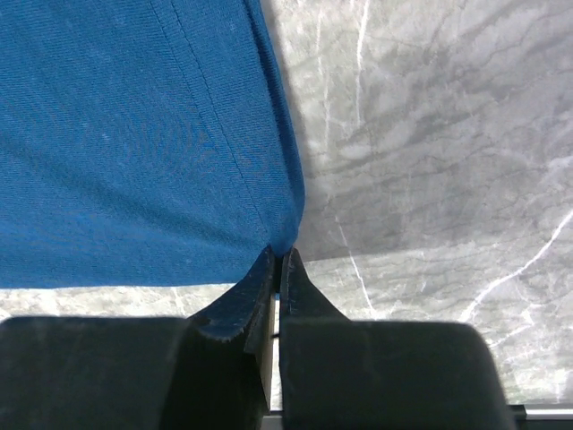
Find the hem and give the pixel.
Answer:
(235, 111)

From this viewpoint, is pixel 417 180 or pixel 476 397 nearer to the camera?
pixel 476 397

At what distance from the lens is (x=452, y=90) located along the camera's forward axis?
0.102 meters

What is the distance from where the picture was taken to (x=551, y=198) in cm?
12.1

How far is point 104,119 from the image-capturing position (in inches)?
4.72

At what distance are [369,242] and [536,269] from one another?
0.229ft

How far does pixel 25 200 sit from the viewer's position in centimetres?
14.6

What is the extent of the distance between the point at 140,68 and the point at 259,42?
38 millimetres

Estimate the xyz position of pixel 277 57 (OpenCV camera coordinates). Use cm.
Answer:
(-0.5, -4.5, 10.1)

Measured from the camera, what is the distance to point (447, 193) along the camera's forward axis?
0.408ft

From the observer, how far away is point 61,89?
4.47 inches

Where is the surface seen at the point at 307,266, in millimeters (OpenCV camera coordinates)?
(6, 23, 155)

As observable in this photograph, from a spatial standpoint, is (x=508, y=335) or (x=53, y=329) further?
(x=508, y=335)

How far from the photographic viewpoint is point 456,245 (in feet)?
0.456

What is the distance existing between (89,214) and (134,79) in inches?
2.67

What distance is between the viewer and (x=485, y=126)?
108 mm

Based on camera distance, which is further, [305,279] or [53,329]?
[305,279]

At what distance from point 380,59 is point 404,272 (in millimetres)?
90
